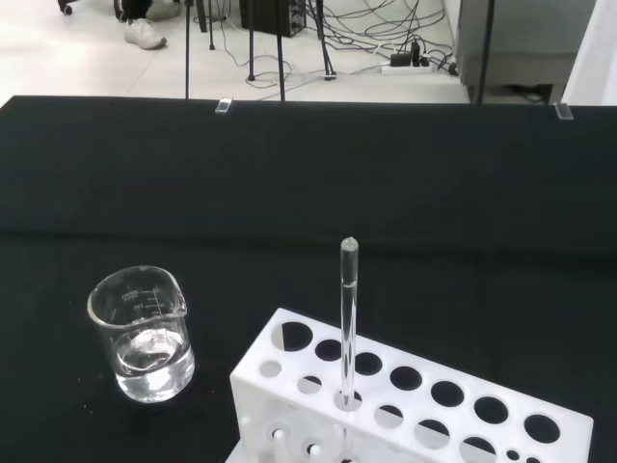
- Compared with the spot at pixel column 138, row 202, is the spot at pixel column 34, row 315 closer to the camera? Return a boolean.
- True
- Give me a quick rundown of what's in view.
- A glass beaker with some clear liquid sits on a black-covered table, next to a white rack with round holes. A thin clear glass tube or rod stands upright in the rack. Behind the table there are tangled cables, thin black legs and part of a person's shoe on a pale floor.
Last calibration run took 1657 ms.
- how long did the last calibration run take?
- 1657 ms
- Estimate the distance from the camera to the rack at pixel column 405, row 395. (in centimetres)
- Around 38.7 centimeters
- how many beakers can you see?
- Just one
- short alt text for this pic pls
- Lab glassware and white rack on black table
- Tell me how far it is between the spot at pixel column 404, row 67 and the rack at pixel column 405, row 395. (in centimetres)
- Around 251.8 centimeters
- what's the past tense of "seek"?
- Sought
